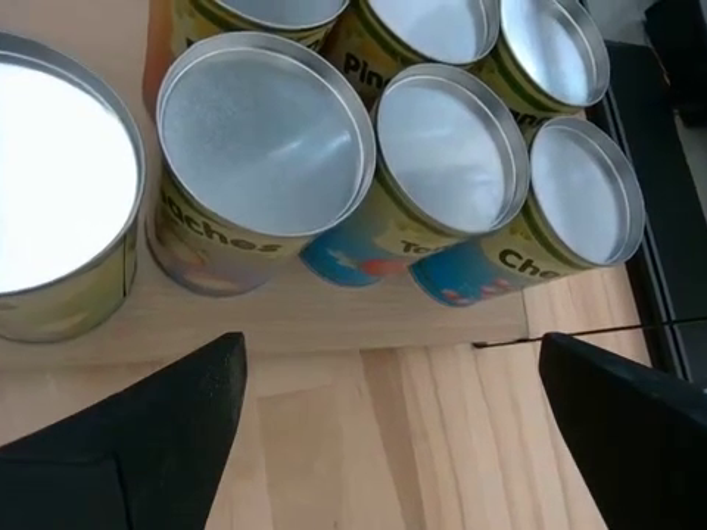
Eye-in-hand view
line length the shelf near <220, 321> to point <346, 436> (cm) ... 11.2
the shelf near <220, 321> or point <554, 451> farther away ... point <554, 451>
larger camera distance point <89, 382> or point <301, 384> ... point <301, 384>
front-most of point <231, 183>, point <374, 370> ... point <231, 183>
